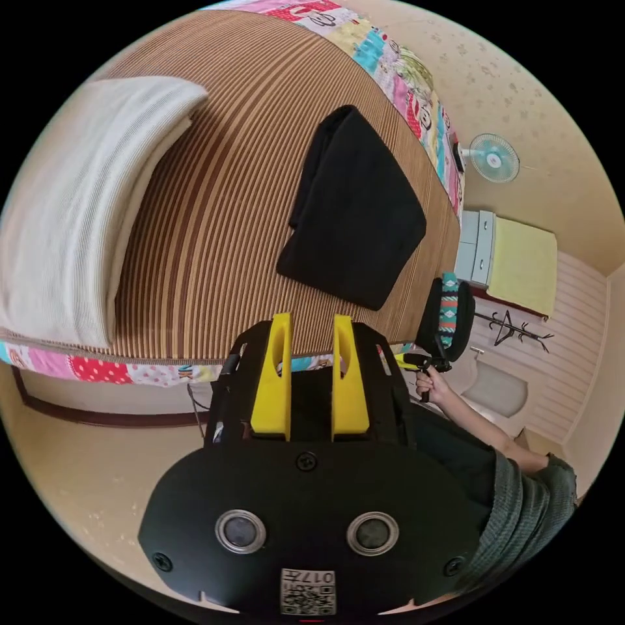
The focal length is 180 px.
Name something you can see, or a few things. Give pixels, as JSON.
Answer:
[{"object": "cream folded blanket", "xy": [77, 208]}, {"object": "striped mat", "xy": [222, 195]}]

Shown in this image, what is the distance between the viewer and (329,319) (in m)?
0.446

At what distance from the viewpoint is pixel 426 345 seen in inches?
36.06
